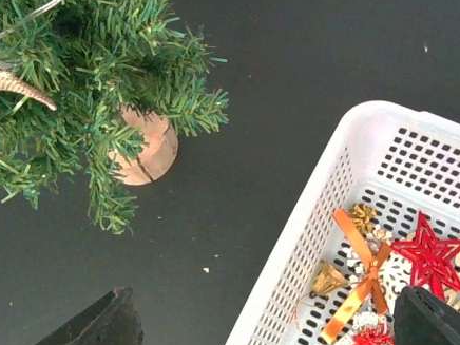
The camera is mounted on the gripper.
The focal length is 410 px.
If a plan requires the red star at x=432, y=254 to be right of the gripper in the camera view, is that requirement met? yes
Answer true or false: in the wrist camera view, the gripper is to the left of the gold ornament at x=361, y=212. true
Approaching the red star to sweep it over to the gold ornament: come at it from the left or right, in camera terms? right
